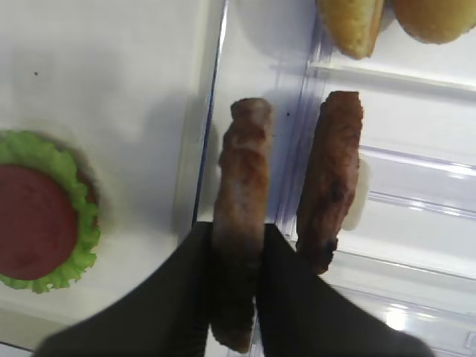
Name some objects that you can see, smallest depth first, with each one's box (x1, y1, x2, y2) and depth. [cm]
- bread roll: [211, 98, 273, 353], 10.0 cm
- bread roll: [318, 0, 384, 59], 14.1 cm
- bread roll: [392, 0, 476, 44], 14.6 cm
- green lettuce leaf: [0, 131, 100, 294], 24.1 cm
- red salami slice: [0, 165, 77, 280], 24.2 cm
- clear plastic tray: [213, 1, 476, 356], 24.7 cm

